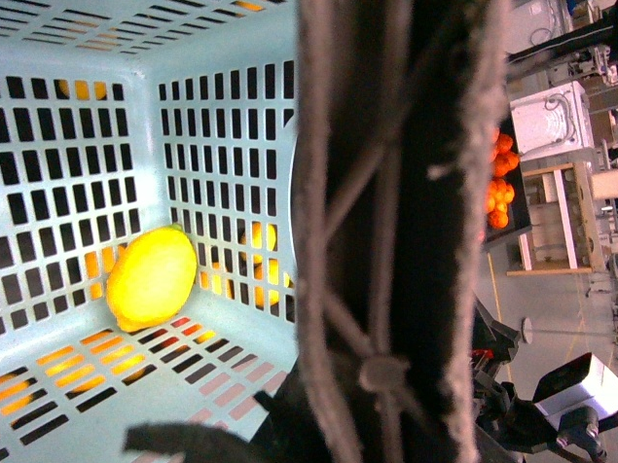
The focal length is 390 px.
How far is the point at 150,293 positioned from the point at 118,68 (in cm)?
17.7

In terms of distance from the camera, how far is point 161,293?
0.322 metres

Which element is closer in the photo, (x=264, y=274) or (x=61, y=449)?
(x=61, y=449)

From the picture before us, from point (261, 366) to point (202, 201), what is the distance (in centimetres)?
13.9

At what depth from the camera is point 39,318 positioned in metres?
0.288

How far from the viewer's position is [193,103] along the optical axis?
29.5 cm

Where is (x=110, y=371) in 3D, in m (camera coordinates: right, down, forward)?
(-0.144, 0.101, 0.278)

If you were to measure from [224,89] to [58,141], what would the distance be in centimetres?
12.2

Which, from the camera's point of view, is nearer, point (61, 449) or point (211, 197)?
point (61, 449)

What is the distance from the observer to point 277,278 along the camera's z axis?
30.0cm

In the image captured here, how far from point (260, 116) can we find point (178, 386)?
19.5 cm

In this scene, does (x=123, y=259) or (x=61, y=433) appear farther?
(x=123, y=259)

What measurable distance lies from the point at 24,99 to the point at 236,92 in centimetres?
13.6

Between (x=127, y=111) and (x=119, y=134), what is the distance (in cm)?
2.0

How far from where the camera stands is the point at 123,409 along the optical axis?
24.7cm

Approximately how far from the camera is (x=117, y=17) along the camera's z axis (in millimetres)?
213

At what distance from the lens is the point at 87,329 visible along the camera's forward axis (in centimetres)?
31.3

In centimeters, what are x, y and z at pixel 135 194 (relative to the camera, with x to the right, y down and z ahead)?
(-14.7, -3.2, 32.8)

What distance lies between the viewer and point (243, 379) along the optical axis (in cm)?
27.2

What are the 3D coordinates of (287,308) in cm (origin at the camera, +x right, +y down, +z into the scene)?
(-1.7, 6.0, 29.9)

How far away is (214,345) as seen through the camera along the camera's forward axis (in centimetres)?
30.7
